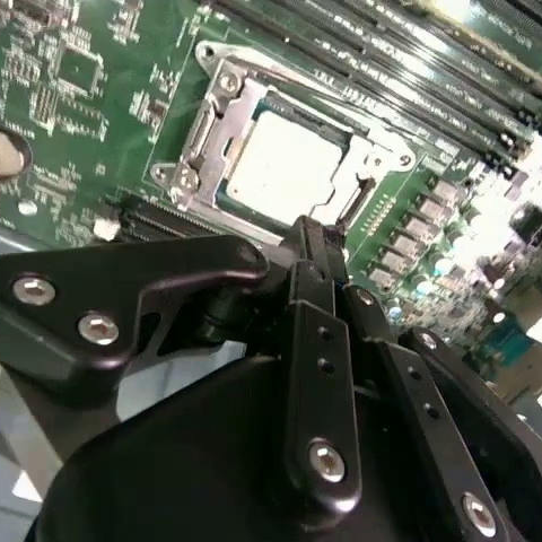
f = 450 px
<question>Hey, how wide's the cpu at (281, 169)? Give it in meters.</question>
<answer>It measures about 0.043 m.</answer>
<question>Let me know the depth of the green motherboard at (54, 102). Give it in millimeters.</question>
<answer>Estimated at 188 mm.</answer>
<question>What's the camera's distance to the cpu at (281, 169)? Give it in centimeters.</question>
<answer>Somewhere near 19.3 cm.</answer>
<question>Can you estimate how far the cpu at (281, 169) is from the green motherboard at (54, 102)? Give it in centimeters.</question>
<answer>Around 10.1 cm.</answer>
